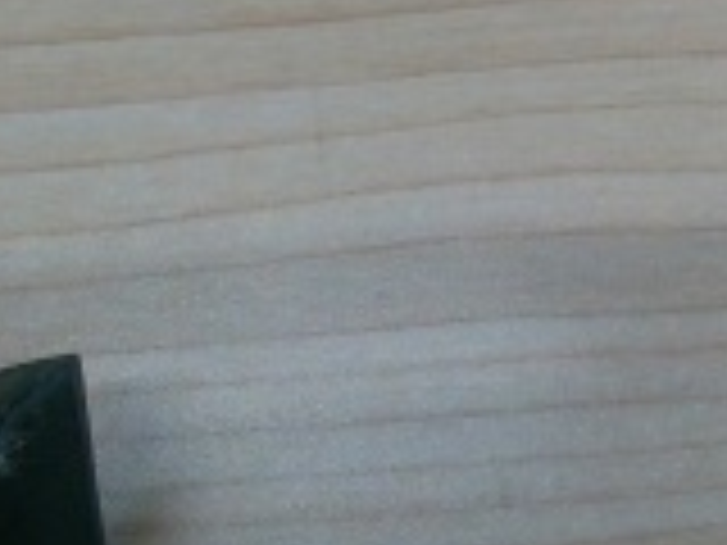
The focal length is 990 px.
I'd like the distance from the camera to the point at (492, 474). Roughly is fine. I'd say 10 cm.
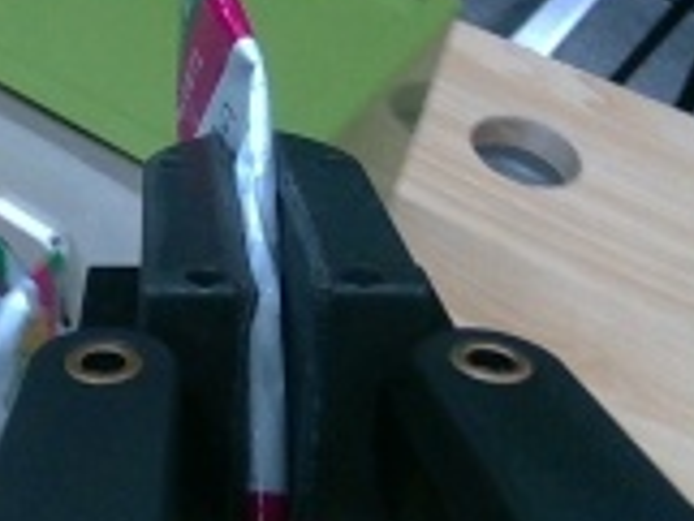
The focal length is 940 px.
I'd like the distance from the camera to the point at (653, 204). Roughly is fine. I'd say 44 cm.
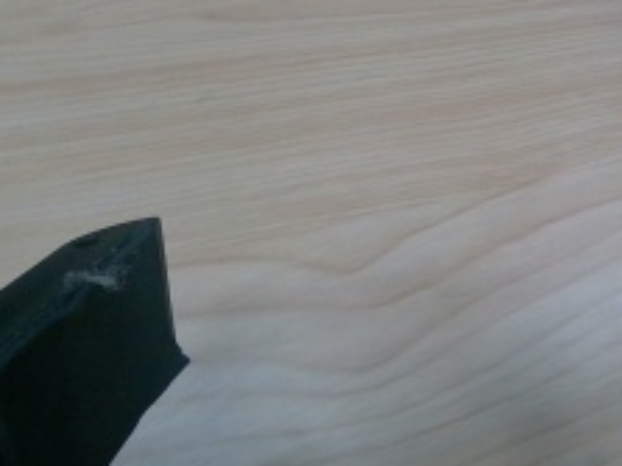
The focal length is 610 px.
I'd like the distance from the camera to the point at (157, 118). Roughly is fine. I'd say 18 cm.
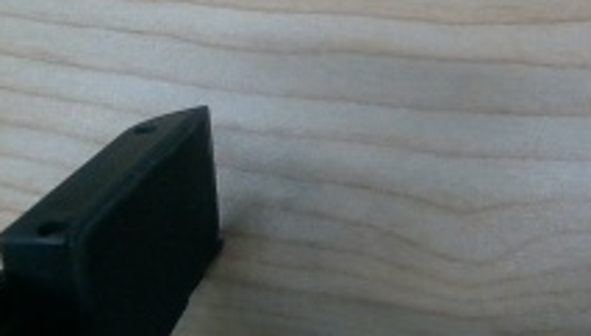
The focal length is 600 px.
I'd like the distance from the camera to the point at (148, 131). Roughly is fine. I'd say 8 cm.
